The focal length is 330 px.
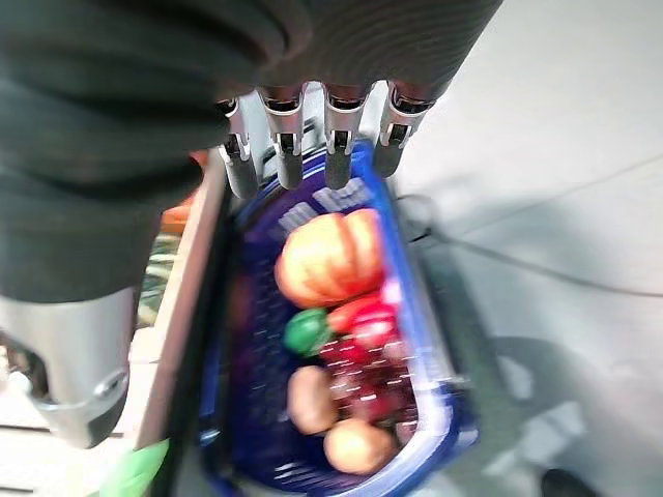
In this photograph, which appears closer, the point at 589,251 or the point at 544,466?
the point at 544,466

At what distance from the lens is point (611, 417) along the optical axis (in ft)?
1.55

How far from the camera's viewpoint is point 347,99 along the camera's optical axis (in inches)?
5.01

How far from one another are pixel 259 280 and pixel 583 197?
630mm

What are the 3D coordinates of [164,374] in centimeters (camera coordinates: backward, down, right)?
(-37.4, 12.0, -16.9)

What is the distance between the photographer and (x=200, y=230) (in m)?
0.47

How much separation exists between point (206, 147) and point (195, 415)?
1.349ft

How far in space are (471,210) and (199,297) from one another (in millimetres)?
626

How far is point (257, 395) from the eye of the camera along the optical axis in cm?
46.0

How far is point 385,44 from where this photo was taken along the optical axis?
0.07 meters

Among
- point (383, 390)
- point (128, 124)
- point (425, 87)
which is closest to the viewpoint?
point (128, 124)

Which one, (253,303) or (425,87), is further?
(253,303)

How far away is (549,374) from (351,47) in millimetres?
639

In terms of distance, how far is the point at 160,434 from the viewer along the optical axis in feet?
1.16

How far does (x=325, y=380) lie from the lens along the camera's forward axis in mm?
499

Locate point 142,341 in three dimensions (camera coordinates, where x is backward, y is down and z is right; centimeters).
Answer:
(-39.1, 8.7, -20.2)

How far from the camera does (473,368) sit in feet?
2.00

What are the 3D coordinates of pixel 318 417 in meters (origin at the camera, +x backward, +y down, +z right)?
(-0.470, 0.213, 0.006)

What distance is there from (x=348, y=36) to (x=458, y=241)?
747mm

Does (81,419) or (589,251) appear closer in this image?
(81,419)

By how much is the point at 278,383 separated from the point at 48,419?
0.45 meters

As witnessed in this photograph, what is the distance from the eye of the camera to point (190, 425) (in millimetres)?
392

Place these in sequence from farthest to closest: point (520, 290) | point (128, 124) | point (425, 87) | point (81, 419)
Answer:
point (520, 290) > point (425, 87) > point (81, 419) > point (128, 124)
